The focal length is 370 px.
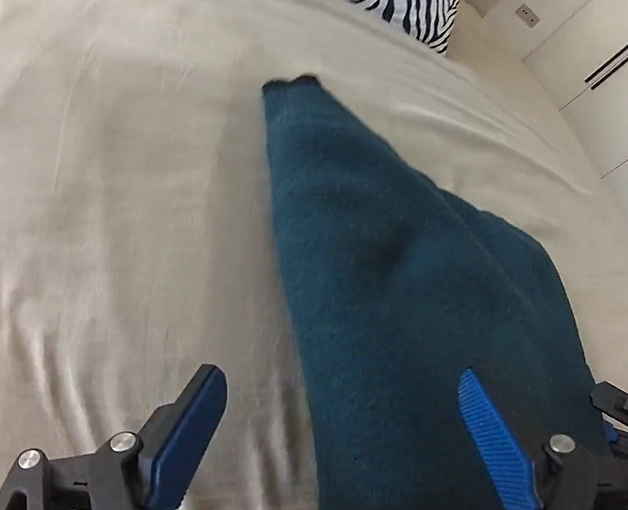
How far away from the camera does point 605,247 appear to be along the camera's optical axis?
472 mm

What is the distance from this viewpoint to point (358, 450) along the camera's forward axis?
117mm

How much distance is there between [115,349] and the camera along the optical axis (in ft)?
0.38

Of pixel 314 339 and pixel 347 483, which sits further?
pixel 314 339

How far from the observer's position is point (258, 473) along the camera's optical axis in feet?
0.39

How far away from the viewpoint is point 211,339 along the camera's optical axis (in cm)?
13.6

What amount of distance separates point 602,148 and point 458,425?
184.0cm

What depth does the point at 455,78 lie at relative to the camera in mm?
462

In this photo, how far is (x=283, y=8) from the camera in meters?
0.32

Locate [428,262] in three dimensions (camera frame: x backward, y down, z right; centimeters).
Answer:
(-16.9, 0.3, 5.4)

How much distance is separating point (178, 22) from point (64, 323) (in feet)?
0.73

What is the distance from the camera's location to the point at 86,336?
111 mm

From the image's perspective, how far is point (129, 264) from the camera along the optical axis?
132 mm

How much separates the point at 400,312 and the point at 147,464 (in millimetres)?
114

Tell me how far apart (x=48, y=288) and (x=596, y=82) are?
6.873 feet

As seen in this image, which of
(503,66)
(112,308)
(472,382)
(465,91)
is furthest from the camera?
(503,66)

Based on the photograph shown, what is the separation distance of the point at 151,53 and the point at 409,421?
24.0 centimetres

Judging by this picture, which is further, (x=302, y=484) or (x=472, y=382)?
(x=302, y=484)

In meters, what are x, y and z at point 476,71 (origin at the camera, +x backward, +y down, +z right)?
(-0.569, -0.342, 0.292)

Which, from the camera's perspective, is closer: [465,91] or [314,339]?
[314,339]

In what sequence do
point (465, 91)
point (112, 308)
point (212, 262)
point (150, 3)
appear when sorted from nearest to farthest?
point (112, 308) → point (212, 262) → point (150, 3) → point (465, 91)

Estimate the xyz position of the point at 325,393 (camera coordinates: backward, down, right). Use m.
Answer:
(-0.129, 0.051, 0.004)

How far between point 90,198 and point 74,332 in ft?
0.19
